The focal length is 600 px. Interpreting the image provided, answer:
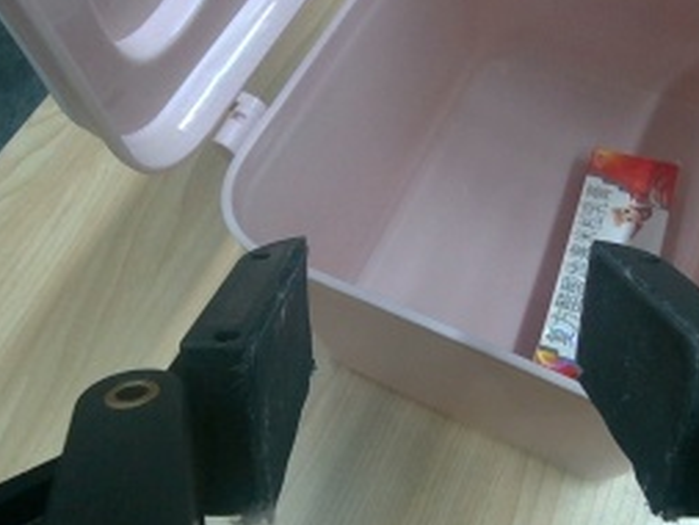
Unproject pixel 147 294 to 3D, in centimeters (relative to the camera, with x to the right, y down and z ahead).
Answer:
(-10.4, 1.7, 31.9)

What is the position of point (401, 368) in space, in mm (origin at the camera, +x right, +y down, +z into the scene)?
(19, 39, 217)

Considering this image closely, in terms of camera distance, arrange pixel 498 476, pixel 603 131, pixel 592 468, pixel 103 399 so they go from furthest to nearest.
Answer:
1. pixel 603 131
2. pixel 498 476
3. pixel 592 468
4. pixel 103 399

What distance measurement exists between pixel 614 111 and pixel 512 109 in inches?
2.16

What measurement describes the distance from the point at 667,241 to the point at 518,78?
12.6 centimetres

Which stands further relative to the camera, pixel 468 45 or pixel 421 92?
pixel 468 45

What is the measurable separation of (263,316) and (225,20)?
13.9 centimetres

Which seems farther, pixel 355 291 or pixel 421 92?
pixel 421 92

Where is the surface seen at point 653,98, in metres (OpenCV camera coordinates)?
(0.166, -0.090, 0.316)

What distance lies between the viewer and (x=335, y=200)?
0.812 ft

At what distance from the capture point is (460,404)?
22.5 cm

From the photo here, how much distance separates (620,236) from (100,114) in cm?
21.5

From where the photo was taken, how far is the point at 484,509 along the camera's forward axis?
24.4 cm

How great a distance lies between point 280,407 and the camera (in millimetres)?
85

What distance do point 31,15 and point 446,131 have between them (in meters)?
0.25

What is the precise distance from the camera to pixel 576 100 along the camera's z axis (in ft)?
1.07

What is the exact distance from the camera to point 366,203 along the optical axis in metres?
0.28

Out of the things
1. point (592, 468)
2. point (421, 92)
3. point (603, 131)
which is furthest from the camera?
point (603, 131)

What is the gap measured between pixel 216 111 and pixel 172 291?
155mm

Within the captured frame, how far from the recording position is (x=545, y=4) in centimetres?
31.0

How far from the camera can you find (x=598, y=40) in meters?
0.31

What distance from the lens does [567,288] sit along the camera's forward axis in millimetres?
253

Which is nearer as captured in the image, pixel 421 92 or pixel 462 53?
pixel 421 92
